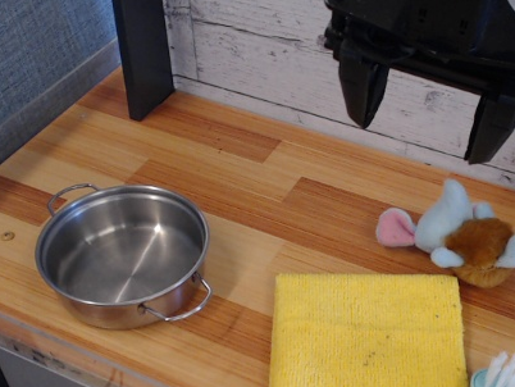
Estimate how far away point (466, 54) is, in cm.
30.5
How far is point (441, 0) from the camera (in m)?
0.29
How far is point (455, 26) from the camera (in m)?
0.29
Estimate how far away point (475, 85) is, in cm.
32.7
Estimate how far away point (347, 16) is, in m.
0.32
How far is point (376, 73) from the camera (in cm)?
34.3
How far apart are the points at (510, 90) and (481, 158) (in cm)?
4.6
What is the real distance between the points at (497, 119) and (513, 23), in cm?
3.9
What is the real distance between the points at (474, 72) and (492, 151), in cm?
4.0
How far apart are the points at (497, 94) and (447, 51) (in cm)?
3.0
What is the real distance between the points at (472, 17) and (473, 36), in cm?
1.0
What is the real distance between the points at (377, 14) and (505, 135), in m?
0.07
